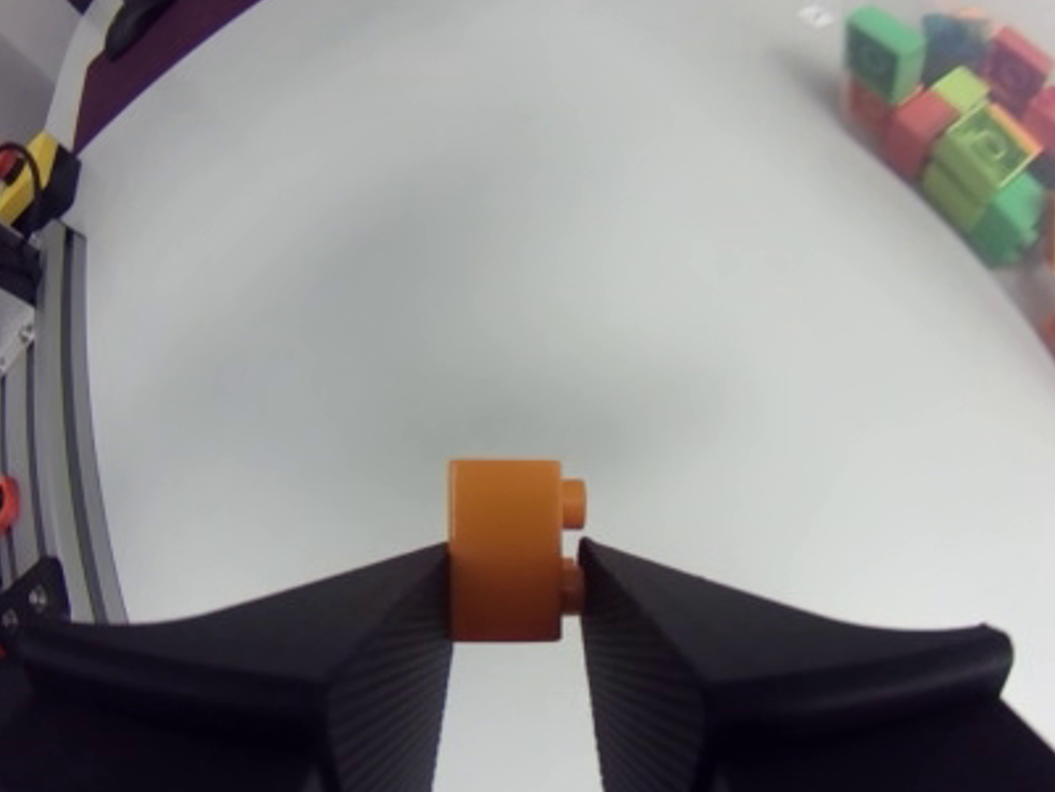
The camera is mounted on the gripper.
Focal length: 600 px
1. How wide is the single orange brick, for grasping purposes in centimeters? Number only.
1.9
